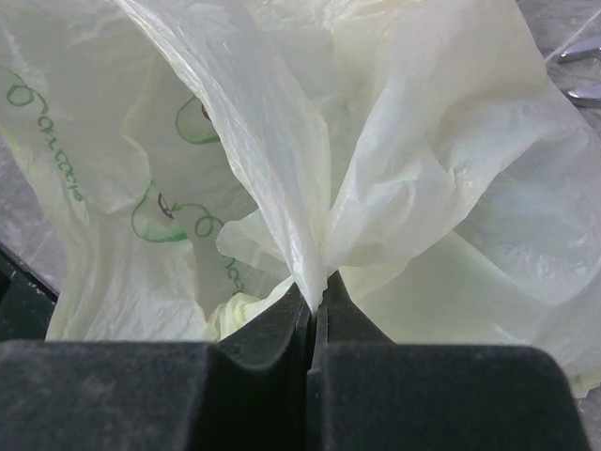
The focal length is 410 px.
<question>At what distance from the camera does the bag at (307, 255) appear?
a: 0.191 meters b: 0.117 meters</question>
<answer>b</answer>
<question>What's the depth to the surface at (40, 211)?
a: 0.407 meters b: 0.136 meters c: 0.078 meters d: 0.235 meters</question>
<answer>a</answer>
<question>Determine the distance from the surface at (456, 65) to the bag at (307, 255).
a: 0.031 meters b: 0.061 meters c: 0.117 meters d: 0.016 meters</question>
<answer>c</answer>
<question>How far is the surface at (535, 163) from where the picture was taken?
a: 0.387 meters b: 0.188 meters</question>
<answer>b</answer>
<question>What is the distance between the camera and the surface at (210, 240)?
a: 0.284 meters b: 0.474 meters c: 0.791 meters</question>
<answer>a</answer>
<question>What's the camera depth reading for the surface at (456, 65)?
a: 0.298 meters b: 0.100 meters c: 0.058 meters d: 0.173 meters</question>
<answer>d</answer>
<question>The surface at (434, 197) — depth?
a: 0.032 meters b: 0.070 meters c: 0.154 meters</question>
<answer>c</answer>
